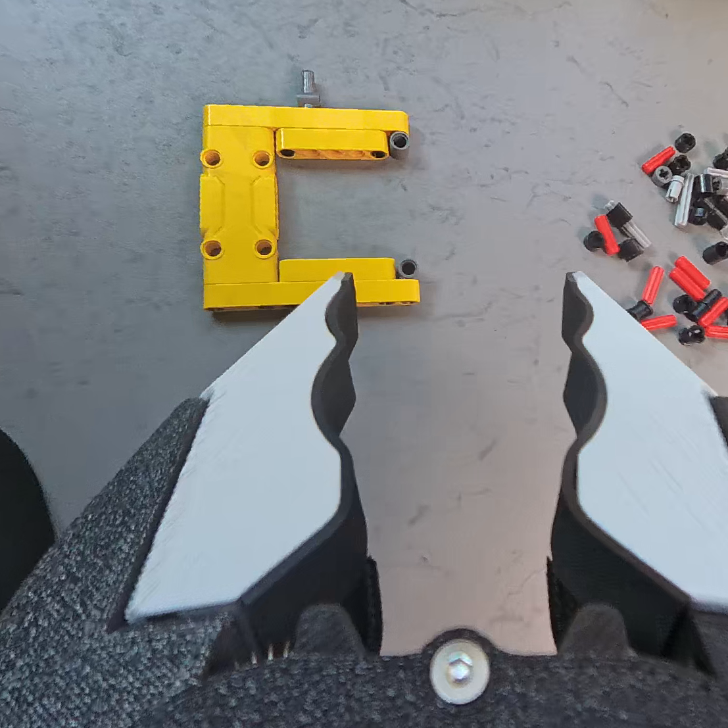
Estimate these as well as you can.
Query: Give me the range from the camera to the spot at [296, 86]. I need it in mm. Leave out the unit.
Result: 200
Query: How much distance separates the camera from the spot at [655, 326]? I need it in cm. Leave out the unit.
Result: 18.6
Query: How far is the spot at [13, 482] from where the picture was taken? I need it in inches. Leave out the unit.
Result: 7.0
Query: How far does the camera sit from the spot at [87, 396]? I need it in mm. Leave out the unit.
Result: 189
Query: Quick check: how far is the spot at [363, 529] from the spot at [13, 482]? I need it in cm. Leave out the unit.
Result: 13.1
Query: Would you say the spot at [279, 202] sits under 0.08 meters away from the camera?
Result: Nope.
